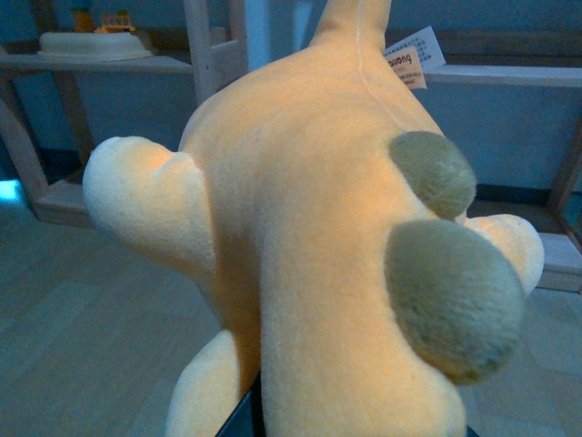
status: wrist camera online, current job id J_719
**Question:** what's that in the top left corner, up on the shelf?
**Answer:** it's a pale, rounded object with something small and yellow-orange sitting on or behind it.

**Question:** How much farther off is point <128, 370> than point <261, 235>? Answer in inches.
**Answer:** About 24.0 inches

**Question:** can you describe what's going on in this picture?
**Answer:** a soft, cream-yellow plush toy with grey-green patches fills most of the view, very close to the camera. behind it there's a pale floor and some wooden shelving against a bluish wall, with a few things on the shelf at the upper left.

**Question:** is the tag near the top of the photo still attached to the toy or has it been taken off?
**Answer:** it looks like the tag is still attached to the toy.

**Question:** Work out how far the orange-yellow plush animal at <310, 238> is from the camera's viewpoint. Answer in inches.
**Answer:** About 2.5 inches

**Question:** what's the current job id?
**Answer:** the current job id is J_719.

